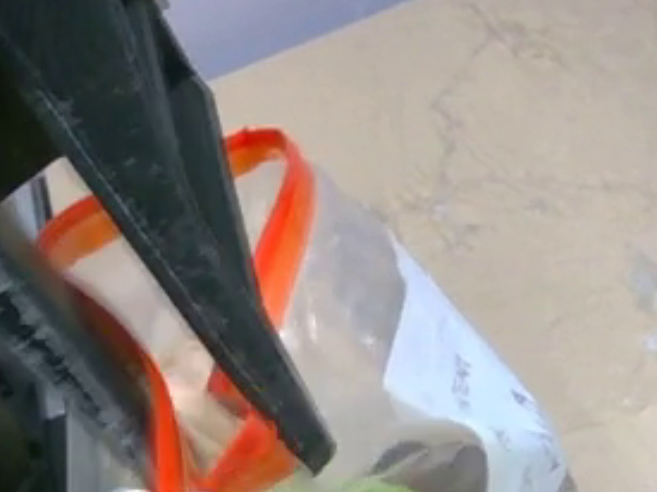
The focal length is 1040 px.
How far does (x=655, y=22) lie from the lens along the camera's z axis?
60.9cm

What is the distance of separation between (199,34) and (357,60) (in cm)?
10.8

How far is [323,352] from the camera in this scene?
17.2 centimetres

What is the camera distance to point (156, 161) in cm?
13.4

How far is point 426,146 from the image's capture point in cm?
57.7

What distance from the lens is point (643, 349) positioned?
1.468 ft

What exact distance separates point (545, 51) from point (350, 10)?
15.1cm

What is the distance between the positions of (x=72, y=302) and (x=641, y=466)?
1.041 feet

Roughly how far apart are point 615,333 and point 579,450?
63 millimetres

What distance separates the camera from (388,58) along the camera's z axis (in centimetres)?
64.6

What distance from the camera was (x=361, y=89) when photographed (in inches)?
24.82

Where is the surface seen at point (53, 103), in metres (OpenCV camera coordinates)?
(-0.034, -0.017, 0.129)

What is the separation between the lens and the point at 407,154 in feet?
1.898

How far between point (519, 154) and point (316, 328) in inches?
15.77

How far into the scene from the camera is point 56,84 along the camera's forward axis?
12.9cm

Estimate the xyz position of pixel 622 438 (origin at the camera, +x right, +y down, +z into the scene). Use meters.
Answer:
(0.117, 0.078, 0.418)

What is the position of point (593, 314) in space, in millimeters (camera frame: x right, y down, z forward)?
(116, 31, 468)
